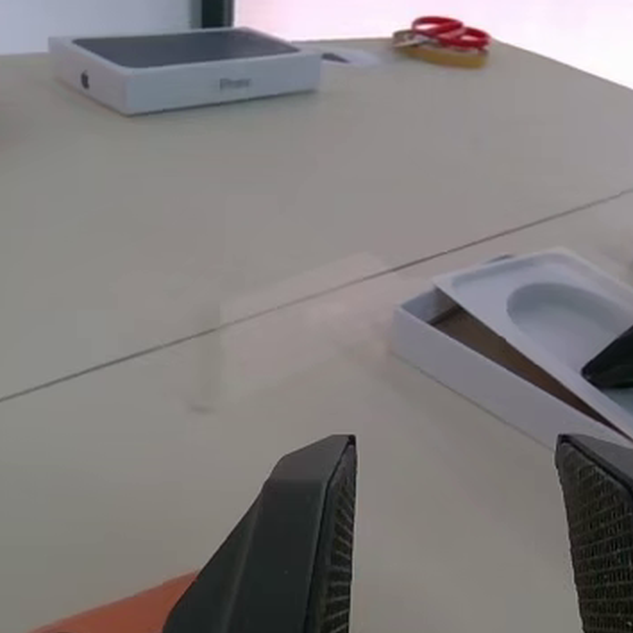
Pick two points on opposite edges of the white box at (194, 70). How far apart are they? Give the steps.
True span ~ 20.2 cm
Edge pixels: (59, 78), (320, 63)
Span in pixels = sqrt((320 - 59)**2 + (78 - 63)**2) = 261 px
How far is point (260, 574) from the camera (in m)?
0.067
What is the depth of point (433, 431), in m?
0.264
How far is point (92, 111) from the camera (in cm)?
48.0
